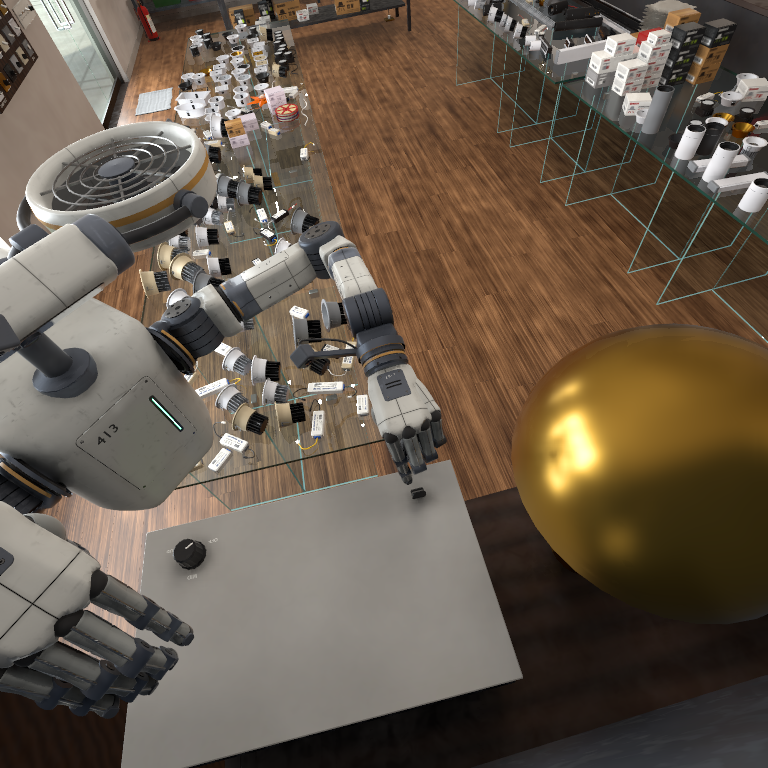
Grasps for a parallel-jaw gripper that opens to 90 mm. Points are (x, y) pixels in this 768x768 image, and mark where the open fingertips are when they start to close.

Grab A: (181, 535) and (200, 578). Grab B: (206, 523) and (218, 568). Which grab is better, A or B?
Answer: A

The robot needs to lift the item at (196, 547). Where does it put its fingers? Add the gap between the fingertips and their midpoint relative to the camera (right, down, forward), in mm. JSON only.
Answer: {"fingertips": [[179, 575], [206, 536]], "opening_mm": 54, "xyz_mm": [-251, 225, 576]}

